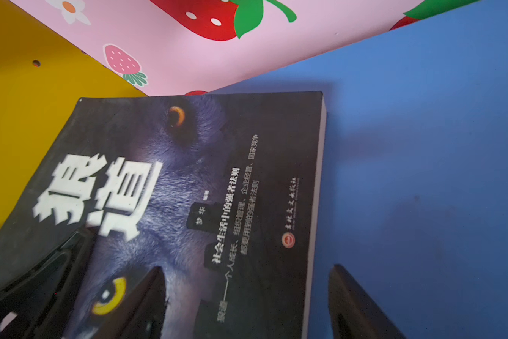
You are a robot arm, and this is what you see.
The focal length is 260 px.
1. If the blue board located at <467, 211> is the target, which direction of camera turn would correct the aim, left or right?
right
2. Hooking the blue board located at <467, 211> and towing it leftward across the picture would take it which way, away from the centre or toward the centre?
toward the centre
